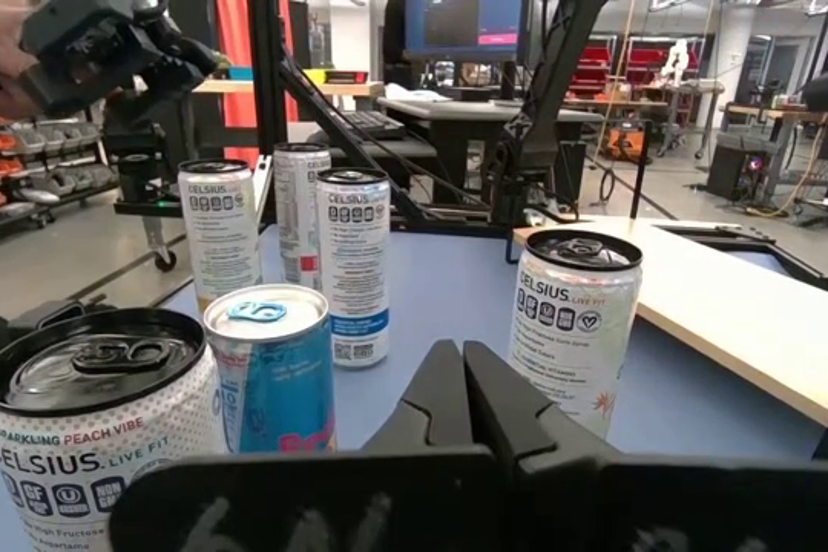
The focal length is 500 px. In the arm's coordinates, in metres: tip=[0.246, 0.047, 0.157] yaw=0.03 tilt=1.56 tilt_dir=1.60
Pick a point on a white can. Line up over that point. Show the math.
White can: at (216, 178)
Spot straight below the gripper: below the picture
Offset right in the picture ≈ -0.171 m
Offset up in the picture ≈ 0.304 m
Picture right, in the arm's axes = (cos(yaw), sin(yaw)) = (cos(0.03), sin(0.03)) = (1.000, 0.030)
Picture up, in the arm's axes = (-sin(yaw), cos(yaw)) = (-0.030, 1.000)
Move = offset right × picture right + offset up × picture up = -0.171 × (1.000, 0.030) + 0.304 × (-0.030, 1.000) = (-0.180, 0.299) m
Goal = tip + move = (0.246, 0.047) + (-0.180, 0.299) = (0.066, 0.346) m
Length of the move = √((-0.180)² + 0.299²) = 0.349 m
Lined up before the move (within 0.02 m)? 0.349 ≥ 0.02, so no
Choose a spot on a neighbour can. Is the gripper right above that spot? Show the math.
Neighbour can: at (353, 192)
Spot straight below the gripper: below the picture
Offset right in the picture ≈ -0.056 m
Offset up in the picture ≈ 0.261 m
Picture right, in the arm's axes = (cos(yaw), sin(yaw)) = (cos(0.03), sin(0.03)) = (1.000, 0.030)
Picture up, in the arm's axes = (-sin(yaw), cos(yaw)) = (-0.030, 1.000)
Move = offset right × picture right + offset up × picture up = -0.056 × (1.000, 0.030) + 0.261 × (-0.030, 1.000) = (-0.064, 0.259) m
Goal = tip + move = (0.246, 0.047) + (-0.064, 0.259) = (0.182, 0.306) m
Length of the move = √((-0.064)² + 0.259²) = 0.267 m
Lined up (within 0.02 m)? 0.267 ≥ 0.02, so no
